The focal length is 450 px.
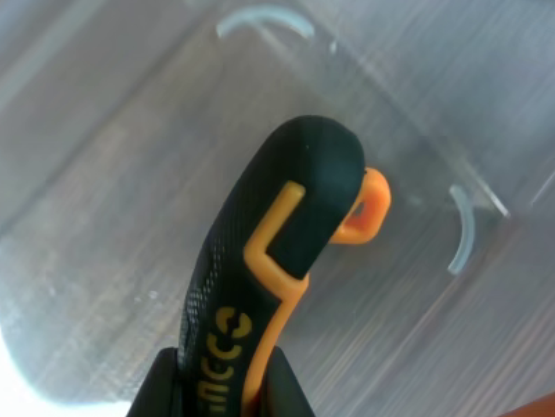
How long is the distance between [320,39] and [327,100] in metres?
0.024

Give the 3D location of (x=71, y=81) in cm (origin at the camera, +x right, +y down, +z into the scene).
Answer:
(-7.7, -4.7, 15.9)

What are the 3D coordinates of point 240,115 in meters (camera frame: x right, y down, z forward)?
(-0.015, -0.037, 0.178)

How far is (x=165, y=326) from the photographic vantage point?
178 millimetres

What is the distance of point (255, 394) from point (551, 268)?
20.2 centimetres

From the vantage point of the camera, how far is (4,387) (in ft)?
0.534

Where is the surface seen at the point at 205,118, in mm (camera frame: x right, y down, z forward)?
(-28, -35, 174)

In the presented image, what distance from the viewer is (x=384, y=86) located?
193 millimetres

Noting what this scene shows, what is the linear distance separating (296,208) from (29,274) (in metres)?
0.142

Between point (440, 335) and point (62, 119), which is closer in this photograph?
point (62, 119)

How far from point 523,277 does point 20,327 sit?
0.221m

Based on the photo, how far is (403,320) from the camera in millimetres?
206

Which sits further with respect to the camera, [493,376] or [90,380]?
[493,376]

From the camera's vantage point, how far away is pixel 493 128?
209 millimetres

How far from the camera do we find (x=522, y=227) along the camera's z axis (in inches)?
8.60

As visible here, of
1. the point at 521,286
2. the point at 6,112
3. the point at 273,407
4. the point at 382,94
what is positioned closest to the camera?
the point at 273,407

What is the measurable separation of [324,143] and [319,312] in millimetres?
144

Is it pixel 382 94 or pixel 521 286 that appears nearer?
pixel 382 94

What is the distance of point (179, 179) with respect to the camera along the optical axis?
173 millimetres

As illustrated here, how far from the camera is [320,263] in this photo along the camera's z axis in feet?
0.633

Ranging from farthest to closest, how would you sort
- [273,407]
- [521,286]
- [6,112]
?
[521,286] > [6,112] > [273,407]

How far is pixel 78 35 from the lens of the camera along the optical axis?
0.519ft

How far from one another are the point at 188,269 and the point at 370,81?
0.351 ft
